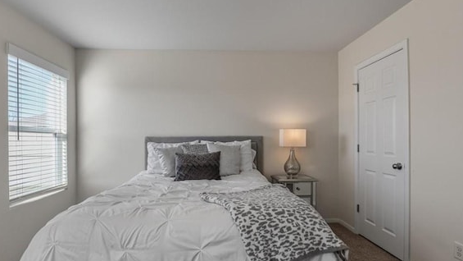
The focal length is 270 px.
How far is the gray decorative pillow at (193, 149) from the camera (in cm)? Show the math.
Endpoints: (181, 148), (207, 148)
Actual size: about 31.2 cm
Size in pixels = 207 - 181 = 26 px
Distance from the camera = focal length * actual size / size in pixels = 270 * 31.2 / 26 = 324.0 cm
